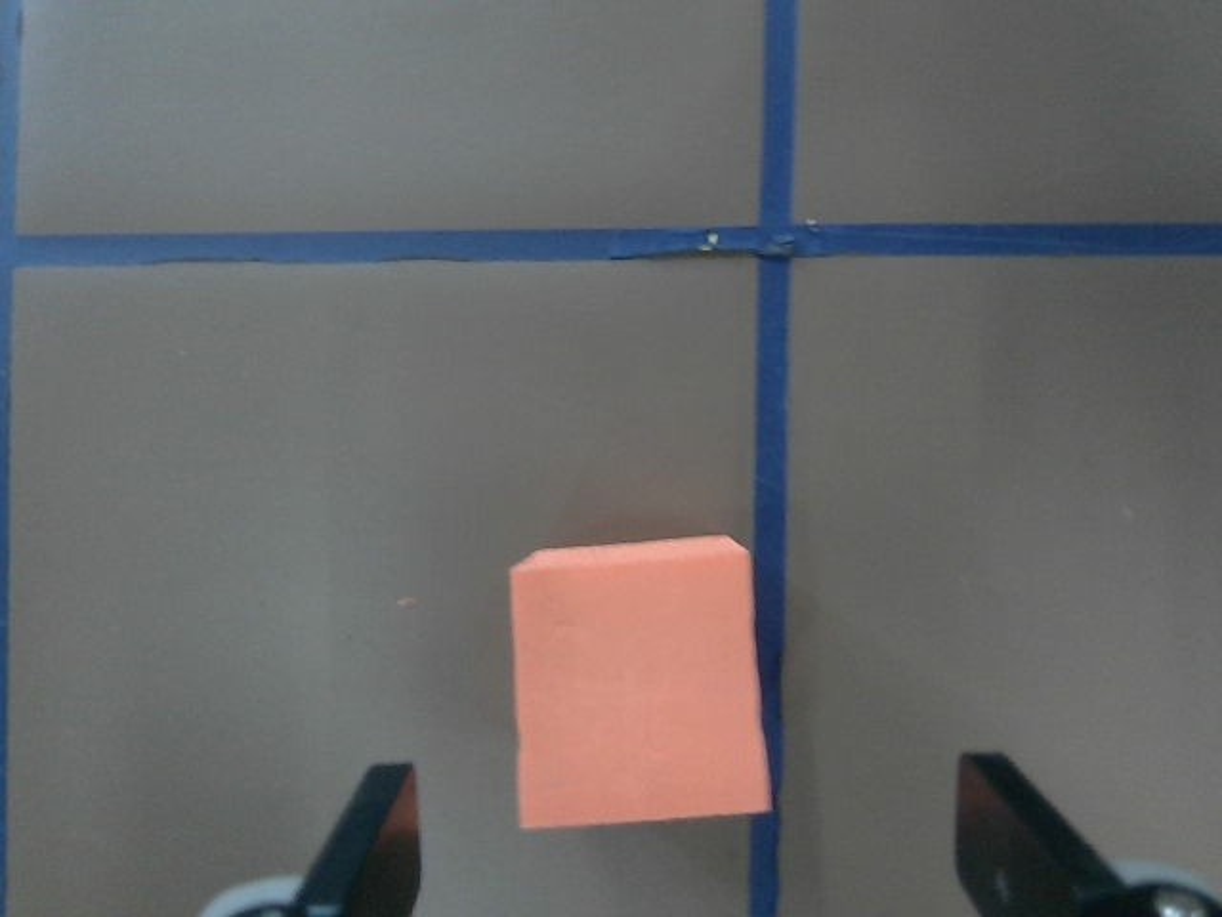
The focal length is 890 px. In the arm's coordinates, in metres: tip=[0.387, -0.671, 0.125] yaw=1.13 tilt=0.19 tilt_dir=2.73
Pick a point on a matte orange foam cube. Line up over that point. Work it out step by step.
Matte orange foam cube: at (634, 635)
Spot straight below the gripper: (669, 723)
Offset right in the picture ≈ -0.008 m
Offset up in the picture ≈ 0.021 m
Picture right, in the arm's axes = (cos(yaw), sin(yaw)) = (cos(1.13), sin(1.13)) = (0.427, 0.904)
Picture up, in the arm's axes = (-sin(yaw), cos(yaw)) = (-0.904, 0.427)
Move = offset right * picture right + offset up * picture up = -0.008 * (0.427, 0.904) + 0.021 * (-0.904, 0.427) = (-0.022, 0.002) m
New position = tip + move = (0.387, -0.671) + (-0.022, 0.002) = (0.365, -0.669) m
Length of the move = sqrt((-0.022)^2 + 0.002^2) = 0.022 m
Lined up already (within 0.02 m)? 0.022 >= 0.02, so no
